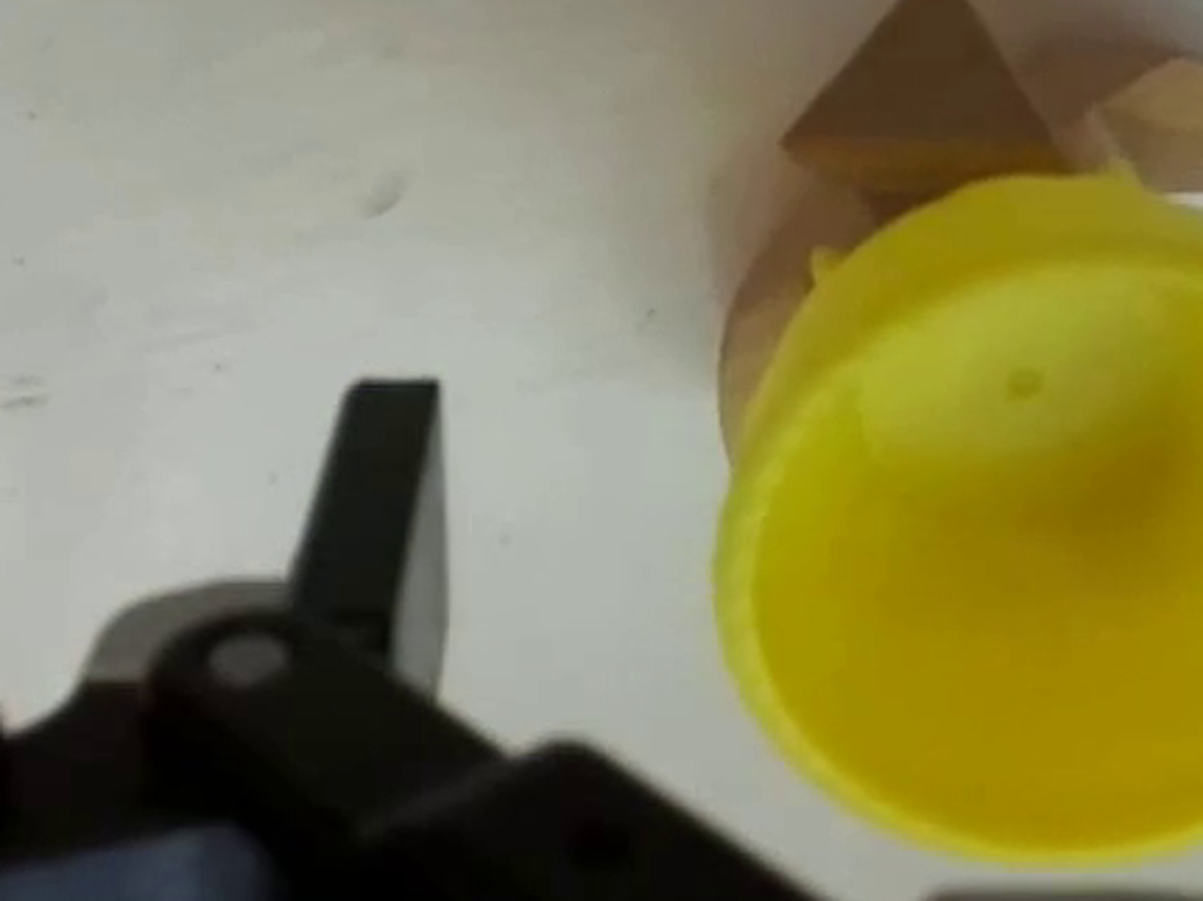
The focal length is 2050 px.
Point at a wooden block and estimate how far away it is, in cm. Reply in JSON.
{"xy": [922, 121], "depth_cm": 18.9}
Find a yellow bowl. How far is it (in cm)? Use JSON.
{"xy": [1095, 489], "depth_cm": 19.0}
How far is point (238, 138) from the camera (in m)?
0.23
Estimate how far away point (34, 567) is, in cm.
25.6
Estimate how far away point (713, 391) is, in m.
0.25
